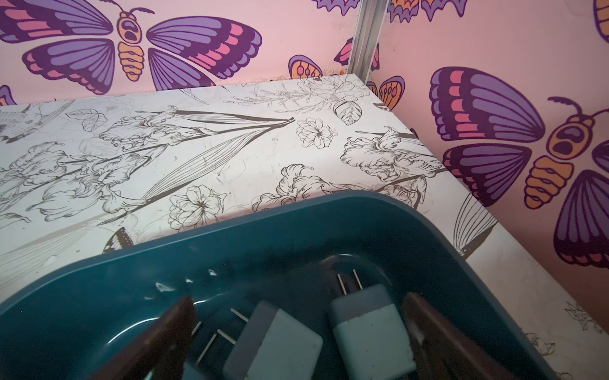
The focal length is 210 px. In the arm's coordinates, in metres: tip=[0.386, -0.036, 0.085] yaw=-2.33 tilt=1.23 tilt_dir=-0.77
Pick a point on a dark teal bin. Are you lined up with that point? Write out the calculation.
Dark teal bin: pixel (265, 255)
Going straight down, the gripper lands at: (298, 335)
Offset right in the image ~ -0.026 m
Offset up in the image ~ 0.046 m
Image right, in the arm's axes = (cos(yaw), sin(yaw)) = (cos(-2.33), sin(-2.33)) = (-0.688, -0.725)
Image up, in the arm's axes = (-sin(yaw), cos(yaw)) = (0.725, -0.688)
Move = offset right * image right + offset up * image up = -0.026 * (-0.688, -0.725) + 0.046 * (0.725, -0.688) = (0.051, -0.013) m
New position = tip + move = (0.386, -0.036) + (0.051, -0.013) = (0.437, -0.049) m
Distance to move = sqrt(0.051**2 + (-0.013)**2) = 0.053 m
Lined up (within 0.02 m)? 0.053 >= 0.02, so no
